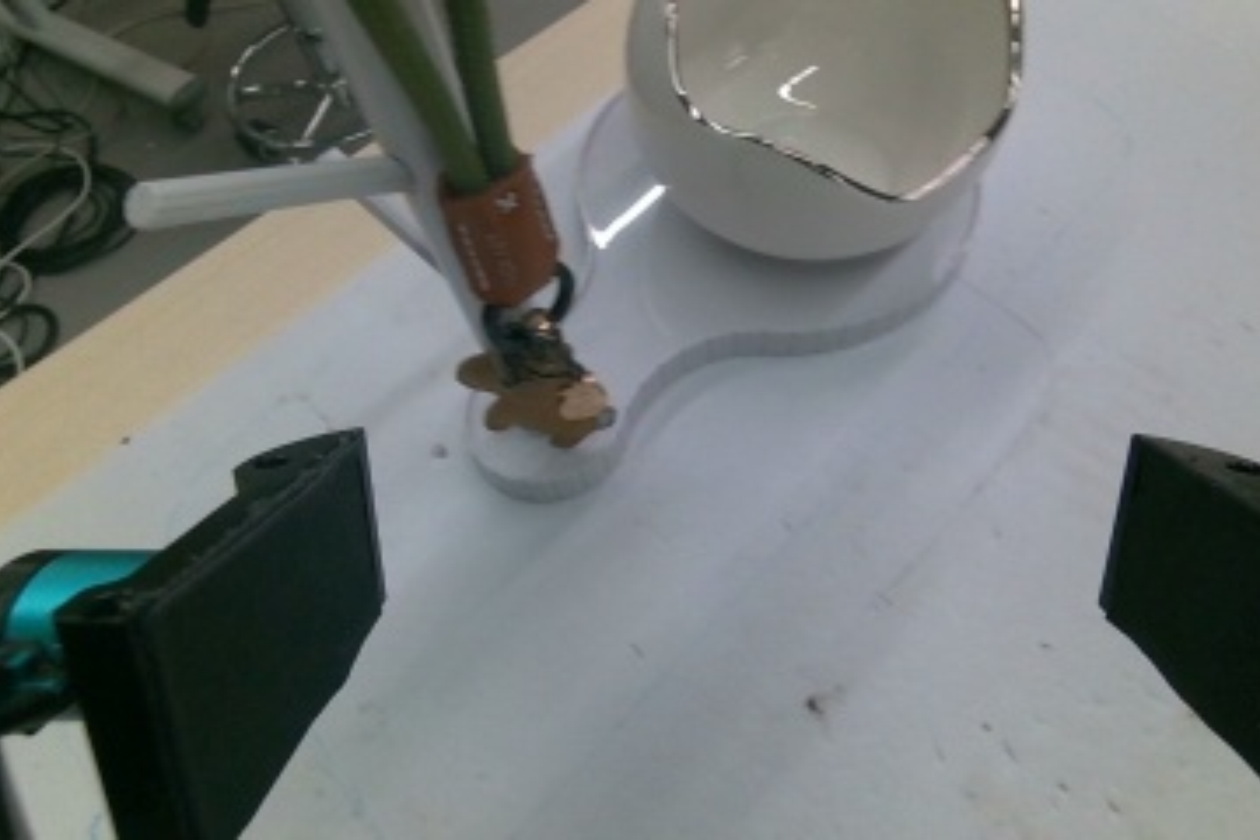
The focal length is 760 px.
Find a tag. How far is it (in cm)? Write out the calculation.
Location: (502, 236)
Edge pixels: (456, 255), (548, 220)
Span in the image = sqrt((548 - 456)^2 + (255 - 220)^2) = 98 px
Physical span: about 2.1 cm
Distance = focal length * physical span / span in the image = 760 * 2.1 / 98 = 16.3 cm
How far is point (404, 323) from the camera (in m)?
0.306
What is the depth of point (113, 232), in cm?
121.1
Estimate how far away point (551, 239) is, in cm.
17.5
